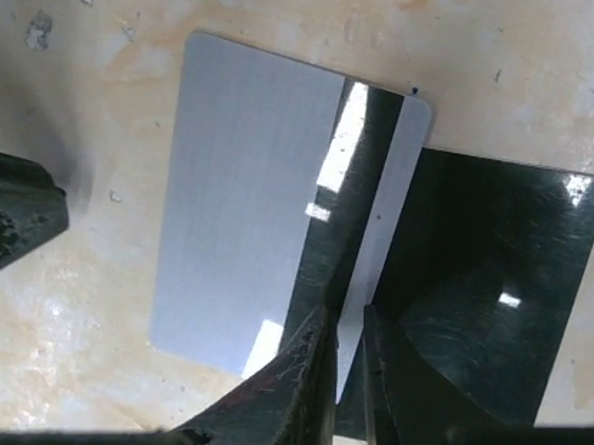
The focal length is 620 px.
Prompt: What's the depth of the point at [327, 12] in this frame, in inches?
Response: around 4.9 inches

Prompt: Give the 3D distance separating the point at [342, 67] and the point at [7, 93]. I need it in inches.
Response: around 3.1 inches

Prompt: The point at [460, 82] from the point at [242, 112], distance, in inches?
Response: around 1.9 inches

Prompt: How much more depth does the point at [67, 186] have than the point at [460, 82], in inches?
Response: around 1.4 inches

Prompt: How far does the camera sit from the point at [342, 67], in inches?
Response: around 5.0 inches

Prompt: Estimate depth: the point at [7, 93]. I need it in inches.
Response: around 5.9 inches

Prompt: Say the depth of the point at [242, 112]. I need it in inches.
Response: around 5.4 inches

